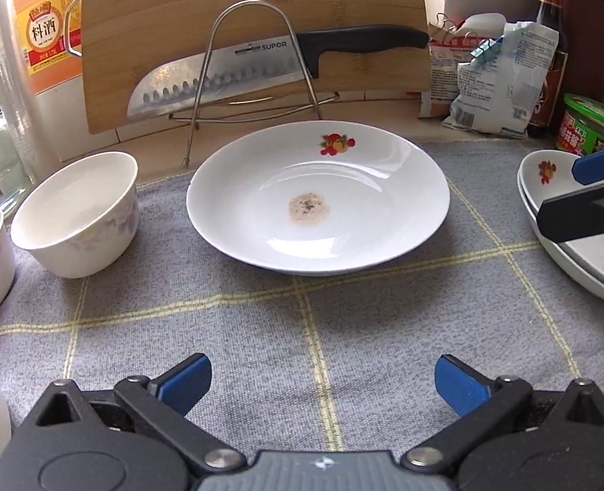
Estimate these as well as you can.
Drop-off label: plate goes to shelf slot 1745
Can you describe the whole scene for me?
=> A white plate with a small red floral design and a brownish smudge in its middle sits on a grey cloth with yellow lines. White bowls are at the left and more white dishes at the right, while a knife, a wooden board, a metal rack and some packages are behind. Dark gripper fingers with blue pads reach in from the bottom of the view.
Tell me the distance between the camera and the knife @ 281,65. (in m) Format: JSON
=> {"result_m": 0.285}
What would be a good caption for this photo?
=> A gripper faces a marked white plate on a grey cloth in a kitchen setting.
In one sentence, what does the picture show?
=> It shows a gripper's view of white dishes on a grey cloth, with a large knife and a wooden board behind them.
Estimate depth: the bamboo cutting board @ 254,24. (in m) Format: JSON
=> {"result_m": 0.271}
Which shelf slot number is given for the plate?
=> The plate's shelf slot is 1745.
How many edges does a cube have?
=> Twelve edges
